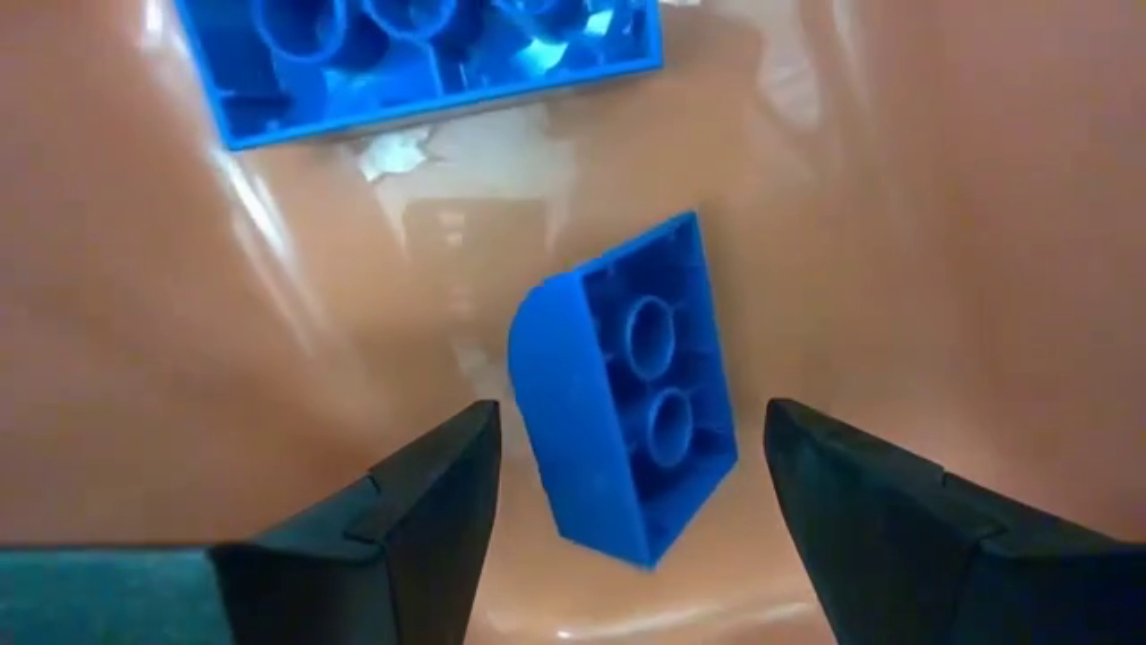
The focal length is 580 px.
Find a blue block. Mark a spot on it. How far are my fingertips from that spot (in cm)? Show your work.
Where the fingertips would meet: pixel (632, 428), depth ≈ 11.0 cm
Blue block: pixel (615, 339), depth ≈ 8.9 cm
Forward = object depth − fingertip depth = 8.9 − 11.0 = -2.1 cm
Right of the fingertips ≈ -0.4 cm
Down from the fingertips ≈ -1.7 cm
Total distance = √(forward² + right² + down²) = √((-2.1)² + (-0.4)² + (-1.7)²) = 2.7 cm
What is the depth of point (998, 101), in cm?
9.4
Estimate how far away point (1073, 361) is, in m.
0.107
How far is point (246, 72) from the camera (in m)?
0.088
